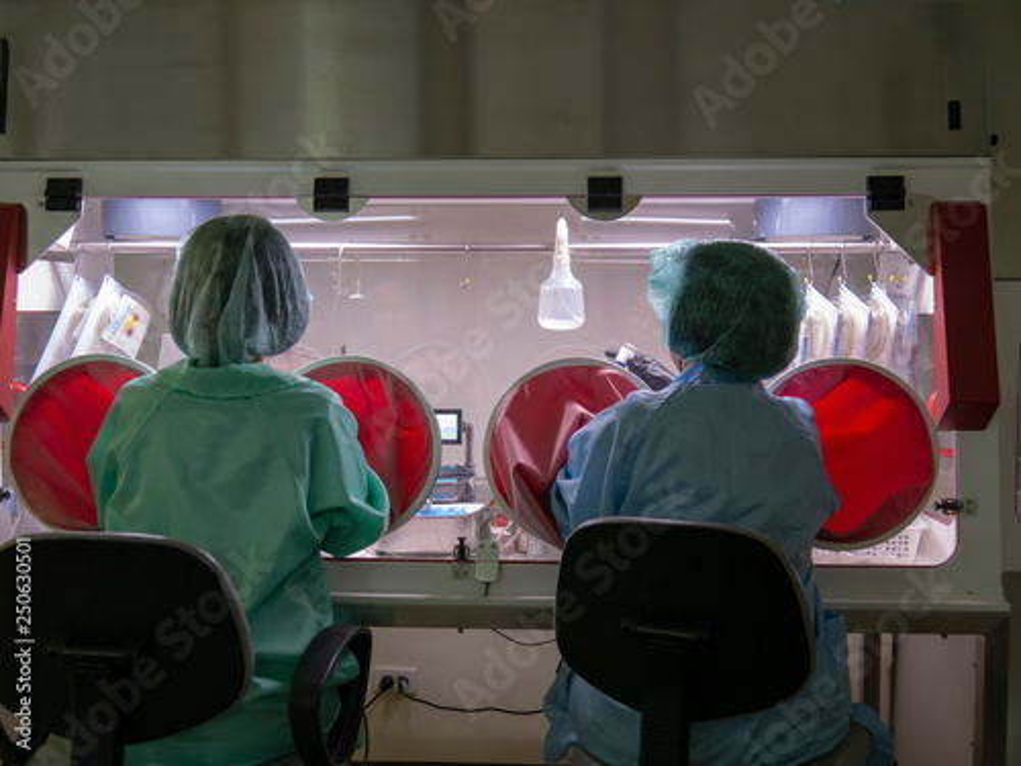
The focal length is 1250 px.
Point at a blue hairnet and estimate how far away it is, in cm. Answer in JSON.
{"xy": [727, 305], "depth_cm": 208.0}
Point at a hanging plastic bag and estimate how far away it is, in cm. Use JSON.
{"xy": [66, 325], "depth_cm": 275.1}
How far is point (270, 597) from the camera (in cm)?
205.5
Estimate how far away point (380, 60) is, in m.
2.324
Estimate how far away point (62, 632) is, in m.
1.796
